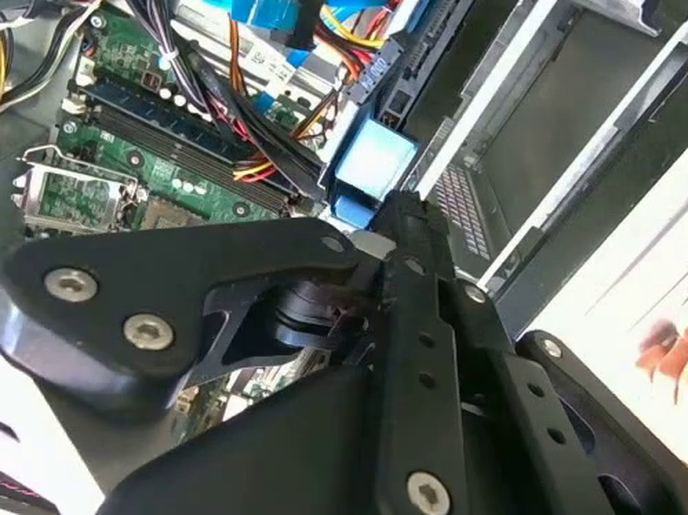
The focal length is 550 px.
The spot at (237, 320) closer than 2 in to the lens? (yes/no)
no
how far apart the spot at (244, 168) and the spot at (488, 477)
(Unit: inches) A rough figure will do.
10
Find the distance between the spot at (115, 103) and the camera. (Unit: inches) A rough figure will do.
12
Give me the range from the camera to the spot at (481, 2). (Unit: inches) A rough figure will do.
7
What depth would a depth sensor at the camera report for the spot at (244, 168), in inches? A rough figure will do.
12
